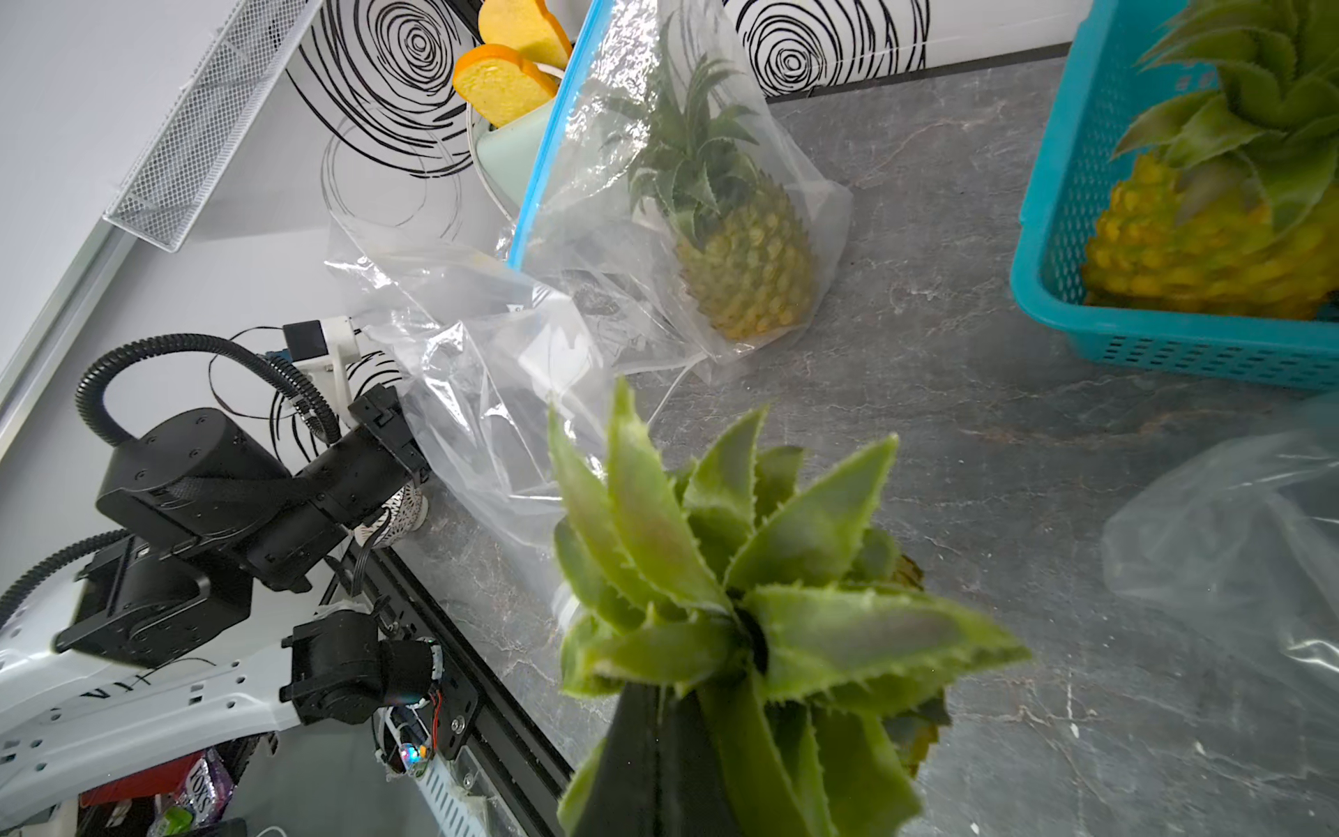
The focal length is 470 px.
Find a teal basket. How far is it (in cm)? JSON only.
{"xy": [1081, 152], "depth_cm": 28.1}
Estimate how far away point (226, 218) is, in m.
0.57
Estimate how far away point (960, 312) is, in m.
0.38
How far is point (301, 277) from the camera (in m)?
0.63
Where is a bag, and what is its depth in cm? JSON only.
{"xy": [681, 204], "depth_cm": 31.8}
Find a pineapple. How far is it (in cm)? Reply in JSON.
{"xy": [741, 248], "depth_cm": 35.7}
